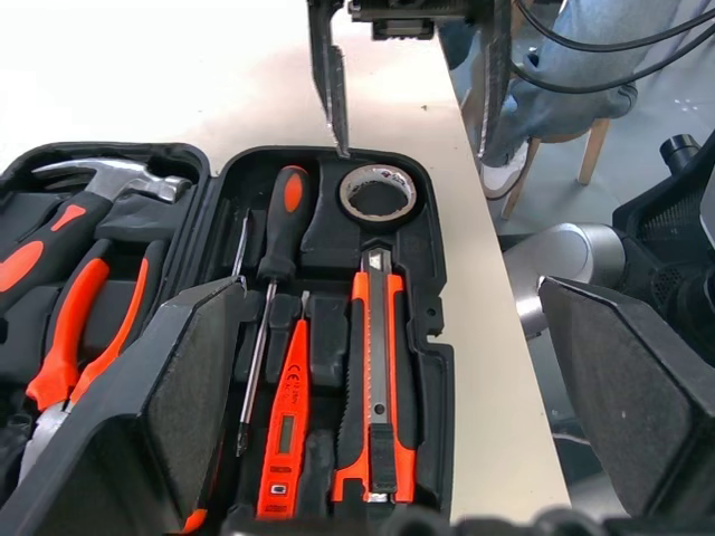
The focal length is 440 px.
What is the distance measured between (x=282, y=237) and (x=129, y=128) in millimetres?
152

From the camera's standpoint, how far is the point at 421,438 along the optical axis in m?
0.20

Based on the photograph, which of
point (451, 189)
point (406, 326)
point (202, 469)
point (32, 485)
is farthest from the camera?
point (451, 189)

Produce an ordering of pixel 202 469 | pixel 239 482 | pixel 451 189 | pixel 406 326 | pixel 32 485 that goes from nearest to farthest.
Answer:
pixel 32 485
pixel 202 469
pixel 239 482
pixel 406 326
pixel 451 189

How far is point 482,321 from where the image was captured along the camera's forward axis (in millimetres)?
248

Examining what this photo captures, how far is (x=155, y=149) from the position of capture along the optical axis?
283 mm

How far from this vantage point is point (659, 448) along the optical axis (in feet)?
0.21

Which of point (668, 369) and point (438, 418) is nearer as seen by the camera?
point (668, 369)

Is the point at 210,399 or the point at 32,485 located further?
the point at 210,399

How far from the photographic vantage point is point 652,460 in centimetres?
6.6

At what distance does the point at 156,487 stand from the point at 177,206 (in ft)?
0.74

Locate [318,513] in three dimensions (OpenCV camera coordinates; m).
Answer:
(-0.017, 0.100, 0.181)

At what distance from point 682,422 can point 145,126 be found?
0.34m

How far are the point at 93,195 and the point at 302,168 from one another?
12.9cm

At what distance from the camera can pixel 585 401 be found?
0.276ft

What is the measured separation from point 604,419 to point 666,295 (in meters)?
0.38

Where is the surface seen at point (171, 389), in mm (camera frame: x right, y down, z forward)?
(-28, 18, 65)

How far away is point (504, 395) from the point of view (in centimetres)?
22.6

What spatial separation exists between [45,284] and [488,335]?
24.1cm

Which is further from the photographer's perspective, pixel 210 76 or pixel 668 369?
pixel 210 76

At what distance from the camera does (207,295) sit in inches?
3.26

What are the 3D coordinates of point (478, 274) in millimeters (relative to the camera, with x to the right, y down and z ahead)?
(71, 2, 264)

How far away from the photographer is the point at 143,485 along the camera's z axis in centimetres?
6.3
